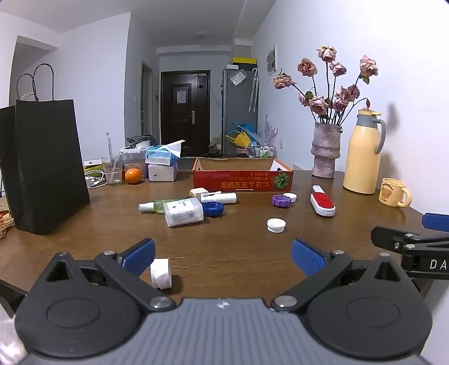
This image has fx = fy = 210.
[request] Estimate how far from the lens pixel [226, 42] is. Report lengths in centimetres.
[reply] 395.4 centimetres.
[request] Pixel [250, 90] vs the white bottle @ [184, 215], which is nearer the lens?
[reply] The white bottle @ [184, 215].
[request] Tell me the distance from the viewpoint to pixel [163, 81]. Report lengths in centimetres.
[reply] 454.2 centimetres.
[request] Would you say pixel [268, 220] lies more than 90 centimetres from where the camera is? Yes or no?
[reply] No.
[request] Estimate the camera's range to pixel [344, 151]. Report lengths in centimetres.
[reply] 111.5 centimetres.
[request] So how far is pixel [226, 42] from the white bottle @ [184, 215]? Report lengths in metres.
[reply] 4.699 metres.
